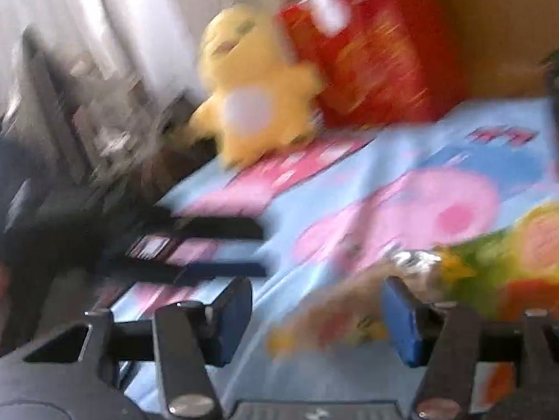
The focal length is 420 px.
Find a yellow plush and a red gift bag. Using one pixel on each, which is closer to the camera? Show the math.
Yellow plush: at (258, 109), depth ≈ 55.0 cm
Red gift bag: at (392, 65), depth ≈ 47.7 cm
Compare the depths: 47.7 < 55.0
Answer: red gift bag
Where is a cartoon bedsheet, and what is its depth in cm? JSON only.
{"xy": [342, 200], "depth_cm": 37.5}
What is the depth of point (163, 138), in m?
0.83
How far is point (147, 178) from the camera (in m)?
0.80
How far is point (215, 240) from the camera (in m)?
0.19
